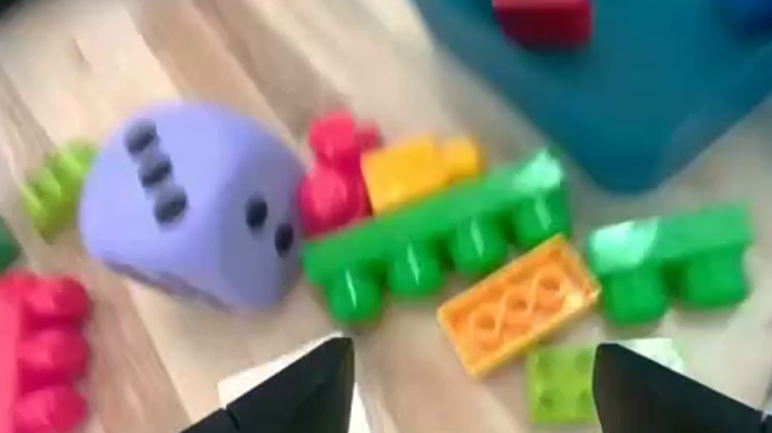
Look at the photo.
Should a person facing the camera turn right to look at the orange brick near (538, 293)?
no
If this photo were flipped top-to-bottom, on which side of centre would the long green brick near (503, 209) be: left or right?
right
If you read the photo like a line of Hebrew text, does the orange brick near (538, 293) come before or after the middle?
before
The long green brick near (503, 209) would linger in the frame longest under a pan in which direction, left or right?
right
